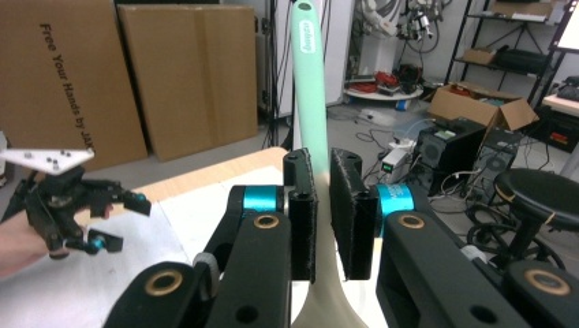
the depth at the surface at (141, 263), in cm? 45.9cm
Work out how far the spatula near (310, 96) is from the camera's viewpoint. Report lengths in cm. 11.9cm
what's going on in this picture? a black gripper is holding a utensil with a mint green handle over a table in a cluttered lab, with cardboard boxes, a stool and equipment behind it.
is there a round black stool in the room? yes, there's a round black stool on the right side.
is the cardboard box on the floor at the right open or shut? open, flaps out
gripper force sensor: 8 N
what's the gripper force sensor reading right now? it's reading 8 N.
